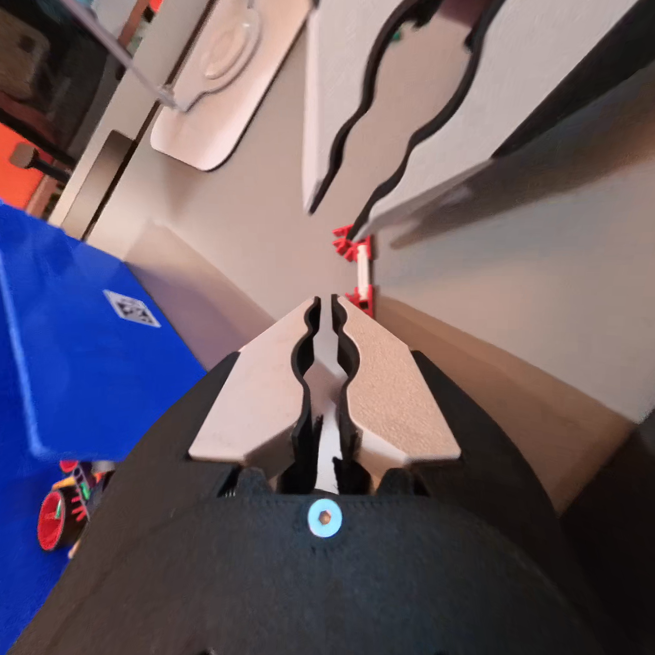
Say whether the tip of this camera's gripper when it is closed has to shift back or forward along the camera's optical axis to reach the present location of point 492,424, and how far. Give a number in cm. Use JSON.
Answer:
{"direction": "back", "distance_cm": 8.2}

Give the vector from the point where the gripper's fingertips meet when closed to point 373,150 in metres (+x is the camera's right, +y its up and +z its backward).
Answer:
(0.029, 0.096, -0.022)

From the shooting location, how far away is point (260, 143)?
0.751 feet

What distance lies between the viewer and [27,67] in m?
0.82

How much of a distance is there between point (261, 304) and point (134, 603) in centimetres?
16.2

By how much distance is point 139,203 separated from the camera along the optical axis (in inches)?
12.19

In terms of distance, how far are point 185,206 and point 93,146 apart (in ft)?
1.05

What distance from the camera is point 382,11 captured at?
0.07 meters

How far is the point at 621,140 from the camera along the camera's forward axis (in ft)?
0.38

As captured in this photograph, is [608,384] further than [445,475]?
Yes

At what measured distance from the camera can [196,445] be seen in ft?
0.21

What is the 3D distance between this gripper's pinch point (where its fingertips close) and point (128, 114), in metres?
0.46

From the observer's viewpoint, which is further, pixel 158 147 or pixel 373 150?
pixel 158 147

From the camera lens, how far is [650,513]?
0.267ft

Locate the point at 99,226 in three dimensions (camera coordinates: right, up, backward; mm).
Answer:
(-289, 128, -348)

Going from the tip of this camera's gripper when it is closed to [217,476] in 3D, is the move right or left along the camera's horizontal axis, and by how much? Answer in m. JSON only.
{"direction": "left", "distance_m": 0.024}

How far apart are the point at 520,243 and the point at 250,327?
0.525 ft

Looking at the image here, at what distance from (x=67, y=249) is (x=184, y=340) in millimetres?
121

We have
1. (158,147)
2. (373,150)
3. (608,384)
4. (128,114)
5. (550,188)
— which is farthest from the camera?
(128,114)

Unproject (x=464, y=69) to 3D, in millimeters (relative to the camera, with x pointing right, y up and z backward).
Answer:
(77, 146, -155)

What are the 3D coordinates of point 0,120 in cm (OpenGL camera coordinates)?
(-94.6, 60.0, -79.6)

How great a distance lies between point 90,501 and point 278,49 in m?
0.36

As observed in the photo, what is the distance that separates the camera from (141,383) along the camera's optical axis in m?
0.14

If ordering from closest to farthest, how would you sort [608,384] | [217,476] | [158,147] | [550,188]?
[217,476] < [608,384] < [550,188] < [158,147]

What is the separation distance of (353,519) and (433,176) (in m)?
0.10

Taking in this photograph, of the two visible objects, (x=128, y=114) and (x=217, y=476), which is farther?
(x=128, y=114)

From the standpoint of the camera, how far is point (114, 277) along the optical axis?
24.1cm
